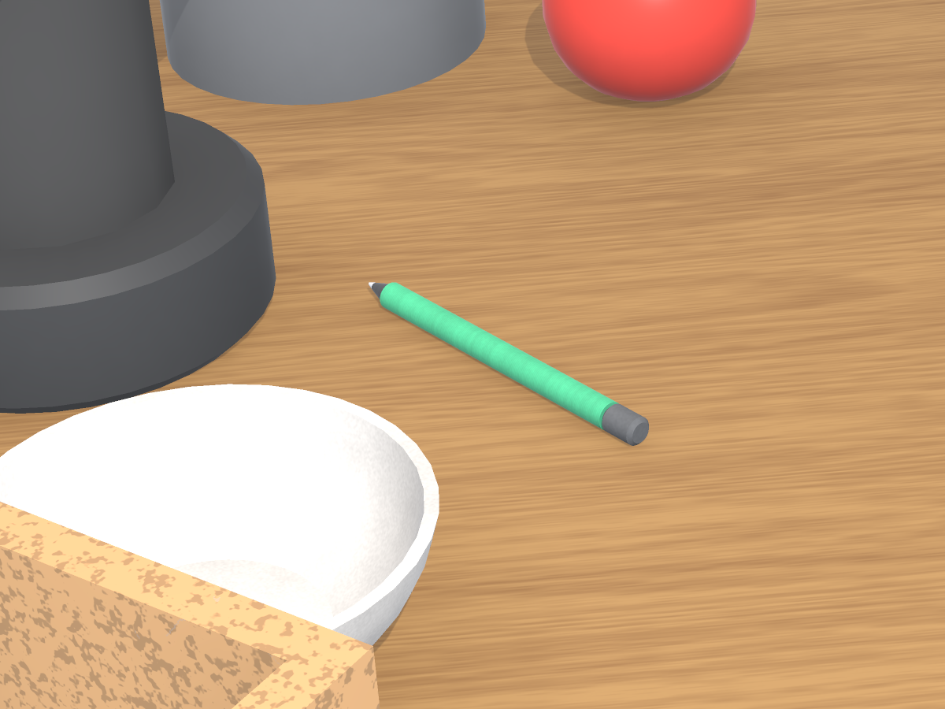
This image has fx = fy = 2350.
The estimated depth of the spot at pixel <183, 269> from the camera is 0.559 m.
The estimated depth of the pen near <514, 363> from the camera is 0.560 m.
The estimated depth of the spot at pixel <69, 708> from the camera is 0.399 m.
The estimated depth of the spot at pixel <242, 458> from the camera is 0.507 m.
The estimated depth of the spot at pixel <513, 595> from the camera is 0.492 m.
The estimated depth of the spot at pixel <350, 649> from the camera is 0.359 m.
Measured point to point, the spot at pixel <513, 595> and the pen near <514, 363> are 0.084 m apart.
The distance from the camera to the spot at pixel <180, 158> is 0.601 m.
